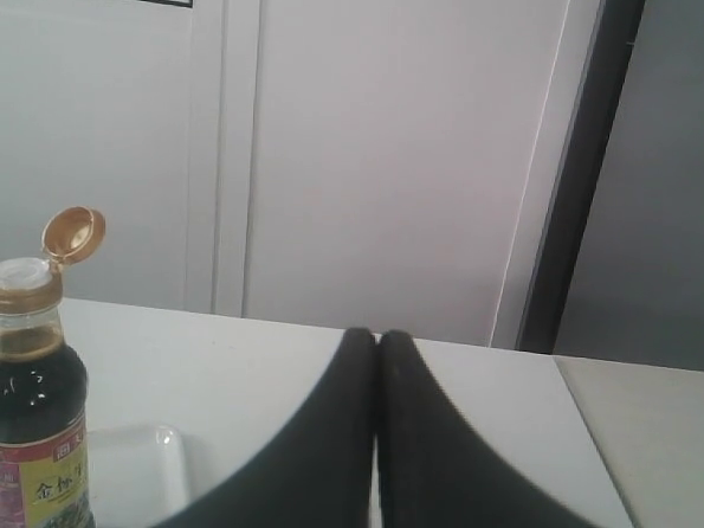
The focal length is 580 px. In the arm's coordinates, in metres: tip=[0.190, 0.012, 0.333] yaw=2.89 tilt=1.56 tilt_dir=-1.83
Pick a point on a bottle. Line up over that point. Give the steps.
Bottle: at (42, 429)
Where the gripper would land: below the picture
Gap right in the picture ≈ -0.190 m
Gap up in the picture ≈ 0.196 m
Picture right, in the arm's axes = (cos(yaw), sin(yaw)) = (cos(2.89), sin(2.89)) = (-0.969, 0.249)
Picture up, in the arm's axes = (-sin(yaw), cos(yaw)) = (-0.249, -0.969)
Move = gap right · picture right + gap up · picture up = -0.190 · (-0.969, 0.249) + 0.196 · (-0.249, -0.969) = (0.135, -0.237) m
Target = tip + move = (0.190, 0.012) + (0.135, -0.237) = (0.325, -0.225) m
Length of the move = √(0.135² + (-0.237)²) = 0.273 m
Already lined up (within 0.02 m)? 0.273 ≥ 0.02, so no
